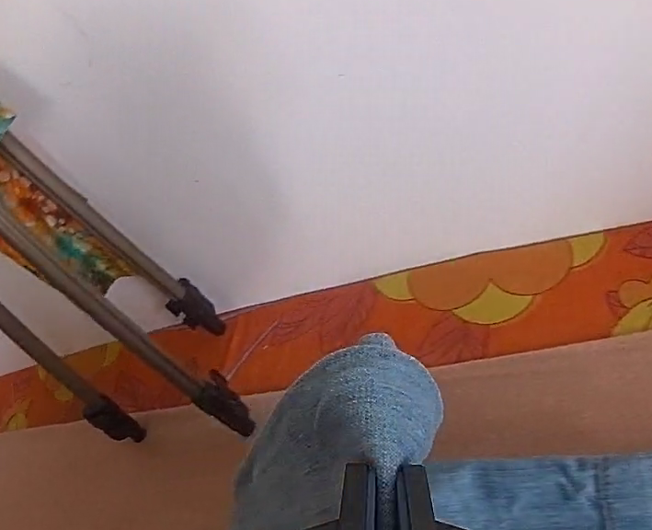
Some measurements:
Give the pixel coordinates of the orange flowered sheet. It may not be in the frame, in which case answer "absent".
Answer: (552,291)
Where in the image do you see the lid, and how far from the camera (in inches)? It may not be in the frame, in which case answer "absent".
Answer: absent
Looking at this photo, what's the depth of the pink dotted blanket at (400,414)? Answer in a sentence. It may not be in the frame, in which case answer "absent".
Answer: absent
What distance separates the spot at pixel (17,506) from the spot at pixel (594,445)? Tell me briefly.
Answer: Best guess: 19.0 in.
